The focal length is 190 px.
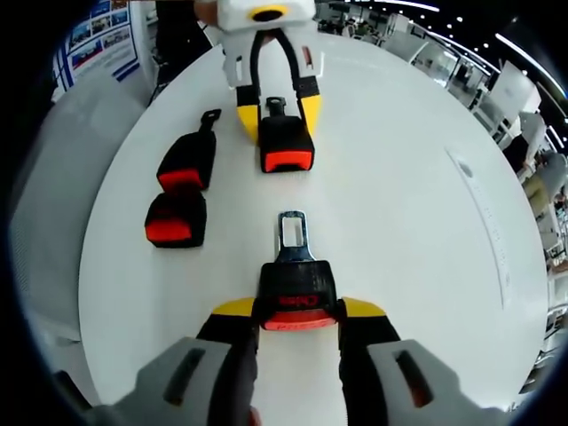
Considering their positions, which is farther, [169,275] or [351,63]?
[351,63]

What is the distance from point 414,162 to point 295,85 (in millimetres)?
182

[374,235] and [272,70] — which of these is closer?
[374,235]

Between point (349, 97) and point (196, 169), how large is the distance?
29.3 centimetres

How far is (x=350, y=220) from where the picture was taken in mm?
163

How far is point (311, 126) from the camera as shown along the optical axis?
0.186 metres

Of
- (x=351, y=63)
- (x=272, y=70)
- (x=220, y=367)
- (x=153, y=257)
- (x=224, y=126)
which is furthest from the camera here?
(x=351, y=63)

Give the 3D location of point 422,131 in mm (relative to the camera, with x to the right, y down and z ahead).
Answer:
(242, -157, 257)

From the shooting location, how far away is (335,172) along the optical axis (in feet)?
0.616

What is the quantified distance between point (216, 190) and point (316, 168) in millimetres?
102

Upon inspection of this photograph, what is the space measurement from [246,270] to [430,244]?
18.2 centimetres

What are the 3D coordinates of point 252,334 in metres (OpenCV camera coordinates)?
(-0.017, 0.054, 0.073)

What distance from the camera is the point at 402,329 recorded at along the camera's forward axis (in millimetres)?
118

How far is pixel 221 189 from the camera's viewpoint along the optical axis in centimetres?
17.1

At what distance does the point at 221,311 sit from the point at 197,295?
0.058 m

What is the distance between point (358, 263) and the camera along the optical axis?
145mm

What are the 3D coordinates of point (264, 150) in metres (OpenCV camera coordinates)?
(-0.023, -0.061, 0.163)

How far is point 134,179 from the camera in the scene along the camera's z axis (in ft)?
0.574

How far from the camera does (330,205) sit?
16.9 cm

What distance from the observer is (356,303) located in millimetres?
94

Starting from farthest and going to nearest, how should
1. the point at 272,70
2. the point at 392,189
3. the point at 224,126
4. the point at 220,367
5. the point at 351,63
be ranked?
the point at 351,63 > the point at 272,70 > the point at 224,126 > the point at 392,189 > the point at 220,367

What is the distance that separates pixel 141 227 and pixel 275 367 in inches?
6.99

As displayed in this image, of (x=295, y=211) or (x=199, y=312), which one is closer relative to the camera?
(x=199, y=312)
